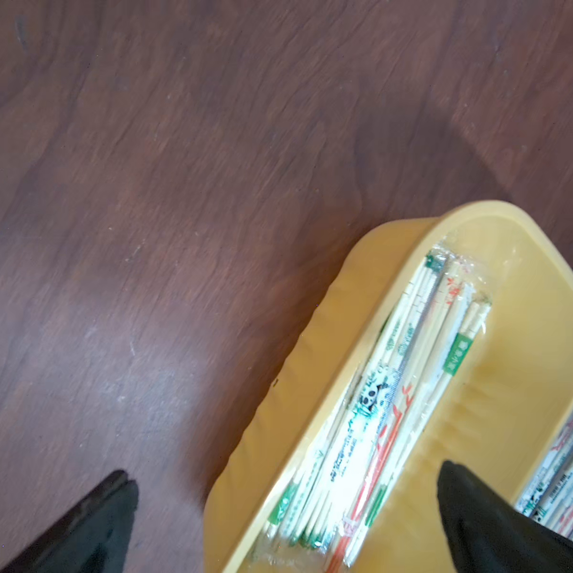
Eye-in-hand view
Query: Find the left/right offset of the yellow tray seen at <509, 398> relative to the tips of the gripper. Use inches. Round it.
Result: 6 in right
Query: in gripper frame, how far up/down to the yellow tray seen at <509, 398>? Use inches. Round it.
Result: 3 in down
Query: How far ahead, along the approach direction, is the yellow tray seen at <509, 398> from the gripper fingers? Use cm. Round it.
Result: 10 cm
